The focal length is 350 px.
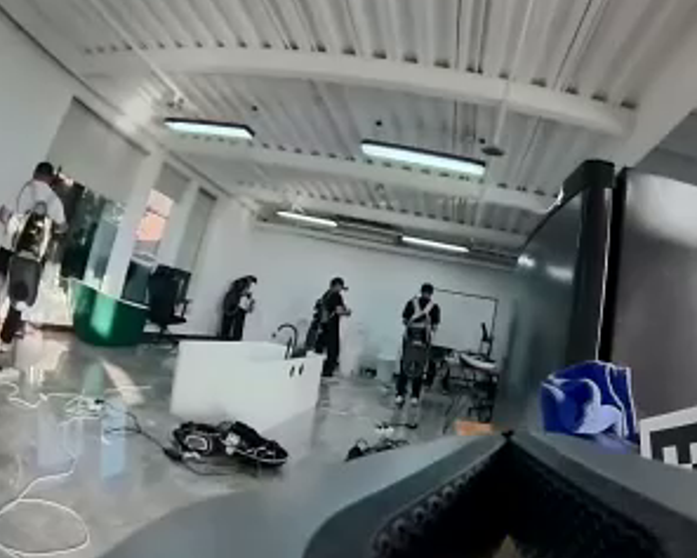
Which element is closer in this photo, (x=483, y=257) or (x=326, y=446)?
(x=326, y=446)

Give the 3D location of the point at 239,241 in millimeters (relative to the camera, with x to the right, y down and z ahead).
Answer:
(-1737, -574, 5979)

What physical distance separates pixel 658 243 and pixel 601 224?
60mm

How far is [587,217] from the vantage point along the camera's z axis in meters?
0.273

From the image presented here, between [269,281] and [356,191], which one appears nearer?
[356,191]

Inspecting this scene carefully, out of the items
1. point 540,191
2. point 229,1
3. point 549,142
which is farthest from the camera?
point 540,191

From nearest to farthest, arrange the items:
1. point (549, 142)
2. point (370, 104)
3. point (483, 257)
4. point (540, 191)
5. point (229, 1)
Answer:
point (229, 1) → point (549, 142) → point (370, 104) → point (540, 191) → point (483, 257)

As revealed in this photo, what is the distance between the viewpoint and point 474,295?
4.784 meters

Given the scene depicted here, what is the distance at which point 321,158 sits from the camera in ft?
15.033

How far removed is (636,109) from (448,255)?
3340 millimetres

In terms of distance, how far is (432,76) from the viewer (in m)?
2.341

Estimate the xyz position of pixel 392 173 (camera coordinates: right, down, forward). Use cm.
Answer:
(48.1, -129.2, 430.5)

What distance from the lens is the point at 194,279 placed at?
6068mm

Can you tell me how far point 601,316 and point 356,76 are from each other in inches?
108.15

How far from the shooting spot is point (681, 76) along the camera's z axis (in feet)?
4.043

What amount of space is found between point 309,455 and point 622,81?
3.488m

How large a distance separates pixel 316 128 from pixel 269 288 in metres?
2.668

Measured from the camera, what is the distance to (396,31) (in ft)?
7.064

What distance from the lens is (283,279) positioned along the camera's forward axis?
18.655 feet

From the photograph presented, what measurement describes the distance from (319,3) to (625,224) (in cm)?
262.3

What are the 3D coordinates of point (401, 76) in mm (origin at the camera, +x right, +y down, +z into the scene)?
(295, -1476, 2412)

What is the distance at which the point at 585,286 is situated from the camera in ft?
0.861

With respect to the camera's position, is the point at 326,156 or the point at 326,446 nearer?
the point at 326,446
